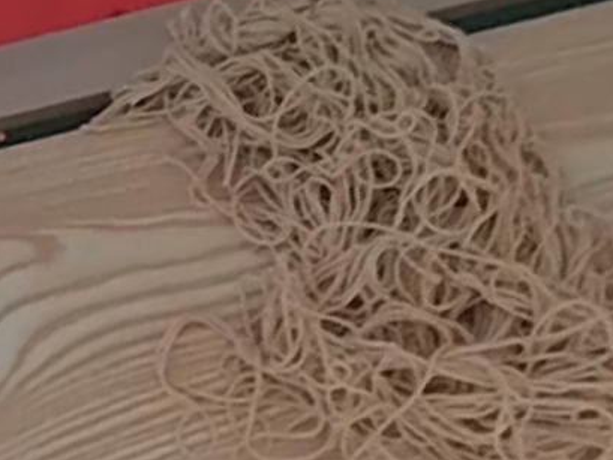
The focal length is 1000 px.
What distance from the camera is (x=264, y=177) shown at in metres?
0.47

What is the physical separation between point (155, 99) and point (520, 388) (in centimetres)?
22.3

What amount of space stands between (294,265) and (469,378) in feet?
0.30

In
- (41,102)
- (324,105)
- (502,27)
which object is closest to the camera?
(324,105)

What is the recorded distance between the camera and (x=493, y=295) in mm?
440

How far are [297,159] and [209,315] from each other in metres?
0.08

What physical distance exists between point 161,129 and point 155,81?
0.079 feet

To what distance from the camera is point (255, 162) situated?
18.81 inches

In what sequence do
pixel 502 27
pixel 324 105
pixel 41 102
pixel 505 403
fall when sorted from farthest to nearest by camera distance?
pixel 502 27
pixel 41 102
pixel 324 105
pixel 505 403

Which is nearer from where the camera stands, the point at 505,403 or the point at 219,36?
the point at 505,403

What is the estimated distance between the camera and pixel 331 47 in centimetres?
47.5

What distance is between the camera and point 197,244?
47.0cm

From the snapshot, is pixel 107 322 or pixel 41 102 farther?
pixel 41 102

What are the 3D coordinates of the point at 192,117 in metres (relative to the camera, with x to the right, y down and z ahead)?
(-0.056, -0.055, 0.483)

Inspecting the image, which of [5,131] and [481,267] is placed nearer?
[481,267]

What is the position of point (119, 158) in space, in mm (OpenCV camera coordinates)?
(-92, -35, 487)

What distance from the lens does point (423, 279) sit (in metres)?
0.44

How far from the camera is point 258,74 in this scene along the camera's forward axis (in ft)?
1.57

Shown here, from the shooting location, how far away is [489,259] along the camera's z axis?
1.464 feet

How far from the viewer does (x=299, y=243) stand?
455 mm

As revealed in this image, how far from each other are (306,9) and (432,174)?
4.08 inches

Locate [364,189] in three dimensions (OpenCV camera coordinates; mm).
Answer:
(26, -18, 454)

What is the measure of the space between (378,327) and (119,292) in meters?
0.12
